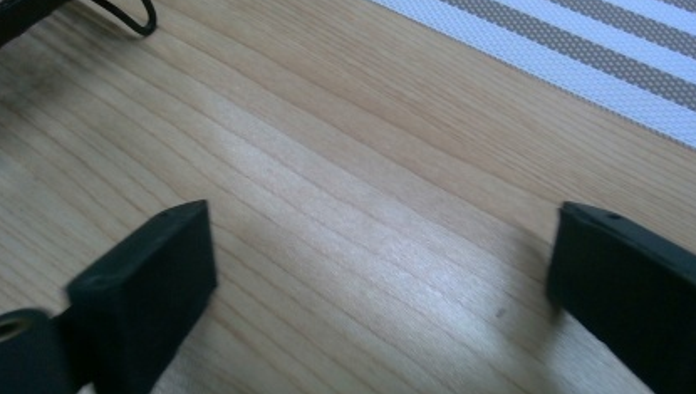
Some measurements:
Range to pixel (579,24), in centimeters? 13.3 cm.
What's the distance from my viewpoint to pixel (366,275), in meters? 0.099 m.
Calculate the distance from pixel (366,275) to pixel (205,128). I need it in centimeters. 6.9 cm.
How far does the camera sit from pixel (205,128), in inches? 4.6 in.
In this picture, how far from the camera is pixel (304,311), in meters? 0.095 m.
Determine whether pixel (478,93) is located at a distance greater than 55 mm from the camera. Yes.
